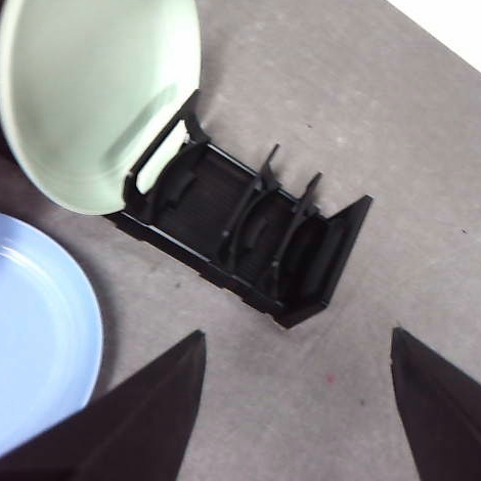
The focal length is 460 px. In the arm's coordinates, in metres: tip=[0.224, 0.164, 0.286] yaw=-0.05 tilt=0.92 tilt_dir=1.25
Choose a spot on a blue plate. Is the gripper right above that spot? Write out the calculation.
Blue plate: pixel (31, 314)
Going straight down, the gripper lands at: (175, 435)
Offset right in the picture: about -0.113 m
Offset up in the picture: about 0.072 m
Picture right, in the arm's axes = (cos(yaw), sin(yaw)) = (cos(-0.05), sin(-0.05)) = (0.999, -0.050)
Picture up, in the arm's axes = (-sin(yaw), cos(yaw)) = (0.050, 0.999)
Move = offset right * picture right + offset up * picture up = -0.113 * (0.999, -0.050) + 0.072 * (0.050, 0.999) = (-0.109, 0.078) m
Target = tip + move = (0.224, 0.164) + (-0.109, 0.078) = (0.115, 0.242) m
Distance to move = sqrt((-0.109)^2 + 0.078^2) = 0.134 m
Lined up (within 0.02 m)? 0.134 >= 0.02, so no
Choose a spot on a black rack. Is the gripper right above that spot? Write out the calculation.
Black rack: pixel (306, 245)
Going straight down, the gripper lands at: (175, 435)
Offset right in the picture: about 0.097 m
Offset up in the picture: about 0.167 m
Picture right, in the arm's axes = (cos(yaw), sin(yaw)) = (cos(-0.05), sin(-0.05)) = (0.999, -0.050)
Picture up, in the arm's axes = (-sin(yaw), cos(yaw)) = (0.050, 0.999)
Move = offset right * picture right + offset up * picture up = 0.097 * (0.999, -0.050) + 0.167 * (0.050, 0.999) = (0.105, 0.162) m
Target = tip + move = (0.224, 0.164) + (0.105, 0.162) = (0.329, 0.326) m
Distance to move = sqrt(0.105^2 + 0.162^2) = 0.193 m
Lined up (within 0.02 m)? 0.193 >= 0.02, so no
